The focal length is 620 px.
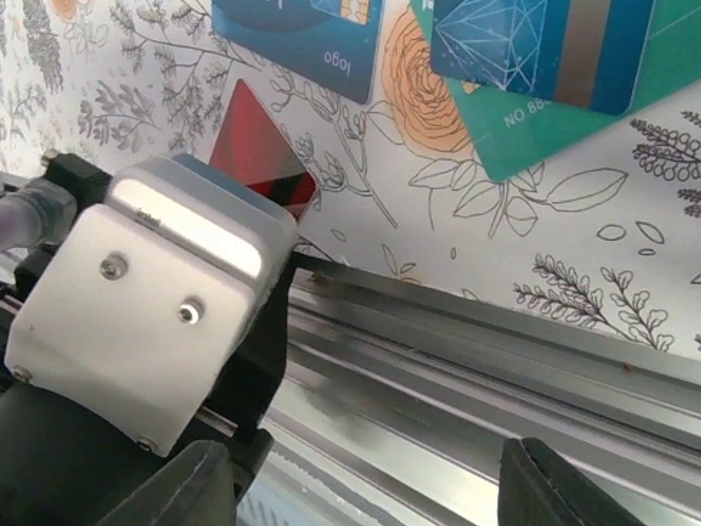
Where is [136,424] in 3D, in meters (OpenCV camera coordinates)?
(-0.053, 0.040, 0.155)

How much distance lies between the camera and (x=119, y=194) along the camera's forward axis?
0.453 ft

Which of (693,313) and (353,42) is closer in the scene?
(693,313)

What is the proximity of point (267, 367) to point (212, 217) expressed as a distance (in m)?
0.069

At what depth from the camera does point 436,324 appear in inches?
7.56

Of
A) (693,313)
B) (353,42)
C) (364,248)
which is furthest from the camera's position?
(364,248)

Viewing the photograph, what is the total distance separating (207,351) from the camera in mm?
144

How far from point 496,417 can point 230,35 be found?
0.159 metres

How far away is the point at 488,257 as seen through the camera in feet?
0.536

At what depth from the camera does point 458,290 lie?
175 mm

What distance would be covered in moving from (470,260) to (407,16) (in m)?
0.067

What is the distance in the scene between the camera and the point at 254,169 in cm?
23.4

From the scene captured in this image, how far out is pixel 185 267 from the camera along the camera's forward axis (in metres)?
0.138

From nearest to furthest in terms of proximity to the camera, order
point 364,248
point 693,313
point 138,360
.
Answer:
1. point 693,313
2. point 138,360
3. point 364,248

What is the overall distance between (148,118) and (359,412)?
171mm

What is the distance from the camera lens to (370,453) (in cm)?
23.0

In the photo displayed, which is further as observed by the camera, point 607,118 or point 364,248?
point 364,248

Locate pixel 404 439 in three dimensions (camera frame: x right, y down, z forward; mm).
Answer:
(19, 60, 211)

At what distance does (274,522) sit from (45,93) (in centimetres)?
29.8

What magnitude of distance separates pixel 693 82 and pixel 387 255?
4.00 inches

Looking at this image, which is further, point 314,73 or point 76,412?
point 314,73

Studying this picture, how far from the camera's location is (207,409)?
0.186 m

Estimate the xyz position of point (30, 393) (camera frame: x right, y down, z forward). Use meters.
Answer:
(-0.082, 0.033, 0.158)
